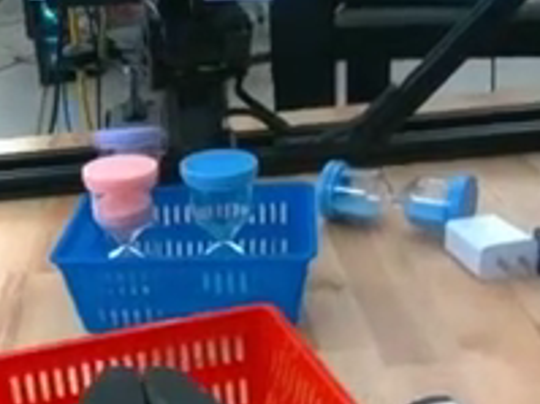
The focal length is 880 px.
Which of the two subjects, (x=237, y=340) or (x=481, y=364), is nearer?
(x=237, y=340)

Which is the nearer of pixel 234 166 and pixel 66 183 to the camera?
pixel 234 166

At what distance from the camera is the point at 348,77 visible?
109.0 centimetres

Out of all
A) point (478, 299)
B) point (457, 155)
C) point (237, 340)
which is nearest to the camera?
point (237, 340)

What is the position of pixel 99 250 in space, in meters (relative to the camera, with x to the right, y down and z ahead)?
(-0.106, 0.030, 0.537)

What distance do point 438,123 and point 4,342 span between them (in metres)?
0.443

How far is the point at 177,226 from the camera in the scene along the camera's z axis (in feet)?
1.857

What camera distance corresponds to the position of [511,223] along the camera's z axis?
25.85 inches

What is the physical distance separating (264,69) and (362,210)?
0.460 meters

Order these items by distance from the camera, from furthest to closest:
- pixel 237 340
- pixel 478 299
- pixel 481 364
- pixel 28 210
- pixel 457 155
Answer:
pixel 457 155 > pixel 28 210 > pixel 478 299 > pixel 481 364 > pixel 237 340

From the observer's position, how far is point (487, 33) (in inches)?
30.14

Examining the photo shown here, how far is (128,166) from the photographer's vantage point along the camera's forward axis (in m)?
0.511

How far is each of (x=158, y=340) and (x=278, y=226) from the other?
171 mm

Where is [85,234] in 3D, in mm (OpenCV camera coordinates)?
(-115, 20, 537)

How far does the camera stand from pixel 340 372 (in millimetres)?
485

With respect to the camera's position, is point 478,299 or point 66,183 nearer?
point 478,299

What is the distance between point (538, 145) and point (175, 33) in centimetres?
31.2

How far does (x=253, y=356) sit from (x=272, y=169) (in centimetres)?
34.2

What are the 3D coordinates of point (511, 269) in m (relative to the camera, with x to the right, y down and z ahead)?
(0.142, 0.042, 0.580)

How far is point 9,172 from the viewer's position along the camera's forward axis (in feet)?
2.503

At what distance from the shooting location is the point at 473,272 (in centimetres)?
58.2

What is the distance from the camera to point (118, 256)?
1.609 feet

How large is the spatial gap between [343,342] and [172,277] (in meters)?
0.103
